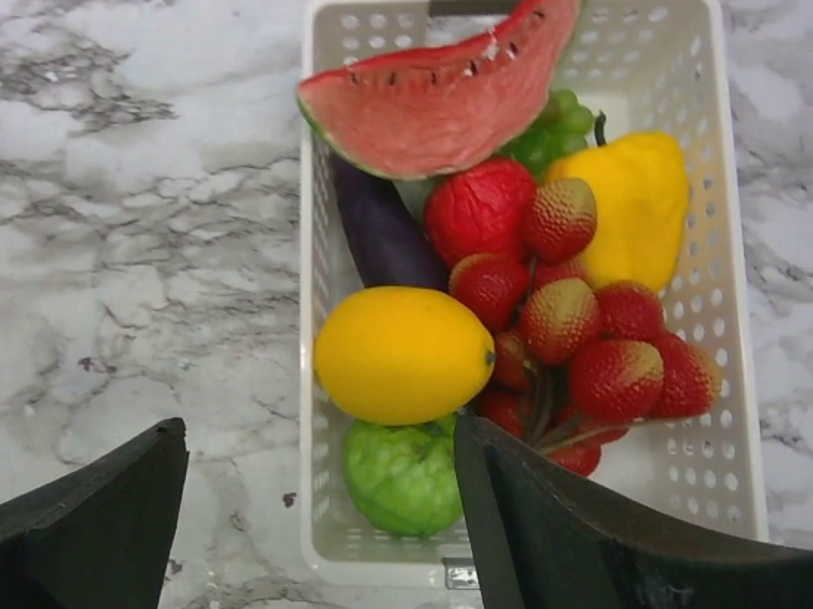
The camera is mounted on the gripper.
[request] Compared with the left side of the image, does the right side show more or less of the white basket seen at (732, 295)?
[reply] more
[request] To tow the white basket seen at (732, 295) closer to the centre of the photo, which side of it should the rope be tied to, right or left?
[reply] left
